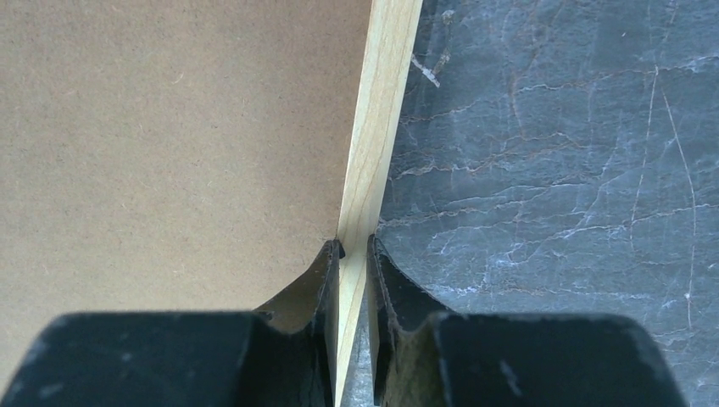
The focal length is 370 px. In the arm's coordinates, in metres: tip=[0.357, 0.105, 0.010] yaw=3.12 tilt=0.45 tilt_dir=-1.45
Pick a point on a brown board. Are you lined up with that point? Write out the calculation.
Brown board: pixel (178, 101)
Where the gripper would land: (354, 239)
Offset right in the image ≈ -0.067 m
Offset up in the image ≈ 0.056 m
Image right, in the arm's axes = (cos(yaw), sin(yaw)) = (cos(3.12), sin(3.12)) = (-1.000, 0.022)
Image up, in the arm's axes = (-sin(yaw), cos(yaw)) = (-0.022, -1.000)
Move = offset right * image right + offset up * image up = -0.067 * (-1.000, 0.022) + 0.056 * (-0.022, -1.000) = (0.066, -0.057) m
Goal = tip + move = (0.357, 0.105) + (0.066, -0.057) = (0.423, 0.048) m
Length of the move = sqrt(0.066^2 + (-0.057)^2) = 0.087 m
Lined up (within 0.02 m)? 0.087 >= 0.02, so no
